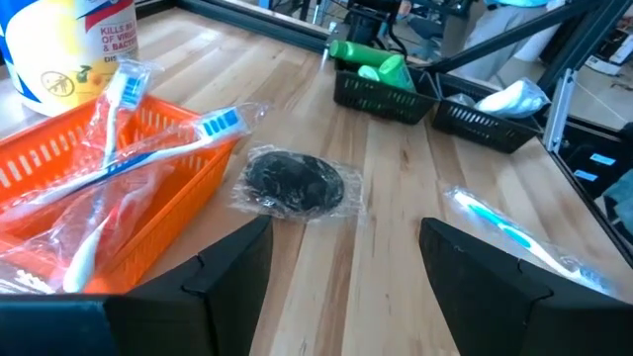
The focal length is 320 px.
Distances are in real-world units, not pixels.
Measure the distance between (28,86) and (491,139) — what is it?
0.558 m

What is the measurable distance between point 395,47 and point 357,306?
21.34 inches

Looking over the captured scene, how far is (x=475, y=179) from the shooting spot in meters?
0.414

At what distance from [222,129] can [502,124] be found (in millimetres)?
408

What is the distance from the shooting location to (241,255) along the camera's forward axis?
75 millimetres

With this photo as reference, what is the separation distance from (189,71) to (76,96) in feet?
0.568

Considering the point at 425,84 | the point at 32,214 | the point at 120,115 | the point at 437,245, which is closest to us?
the point at 437,245

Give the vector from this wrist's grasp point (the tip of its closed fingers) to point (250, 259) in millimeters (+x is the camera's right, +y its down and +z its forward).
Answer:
(-27, 1, -29)

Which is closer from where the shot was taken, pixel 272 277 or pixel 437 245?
pixel 437 245

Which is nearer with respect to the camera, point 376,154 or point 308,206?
point 308,206

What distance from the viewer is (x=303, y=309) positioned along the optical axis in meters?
0.223

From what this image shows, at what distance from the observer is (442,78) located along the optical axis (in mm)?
563

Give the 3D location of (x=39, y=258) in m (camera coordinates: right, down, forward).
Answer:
(-0.112, 0.031, 0.127)

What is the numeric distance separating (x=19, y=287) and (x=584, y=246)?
48.1 centimetres

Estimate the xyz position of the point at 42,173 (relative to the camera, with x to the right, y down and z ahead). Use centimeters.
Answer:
(-18.8, -0.5, 21.5)

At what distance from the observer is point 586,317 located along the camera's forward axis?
0.048 meters

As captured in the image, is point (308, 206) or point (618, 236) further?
point (618, 236)

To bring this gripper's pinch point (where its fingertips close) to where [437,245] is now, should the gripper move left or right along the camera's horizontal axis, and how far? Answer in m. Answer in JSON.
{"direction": "right", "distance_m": 0.025}

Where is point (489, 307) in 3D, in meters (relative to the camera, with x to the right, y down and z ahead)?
(0.038, 0.028, 0.071)

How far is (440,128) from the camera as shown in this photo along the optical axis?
494mm

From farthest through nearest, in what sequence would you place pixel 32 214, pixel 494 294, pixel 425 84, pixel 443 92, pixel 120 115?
pixel 443 92 > pixel 425 84 > pixel 120 115 > pixel 32 214 > pixel 494 294

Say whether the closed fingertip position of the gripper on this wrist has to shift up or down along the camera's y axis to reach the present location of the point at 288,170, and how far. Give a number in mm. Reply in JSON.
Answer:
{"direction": "up", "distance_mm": 29}

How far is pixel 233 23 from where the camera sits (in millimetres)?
621

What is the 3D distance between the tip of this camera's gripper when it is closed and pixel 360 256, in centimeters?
16.9

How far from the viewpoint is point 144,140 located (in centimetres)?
22.1

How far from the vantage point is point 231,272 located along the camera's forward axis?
68 millimetres

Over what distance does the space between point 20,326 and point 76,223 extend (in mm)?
148
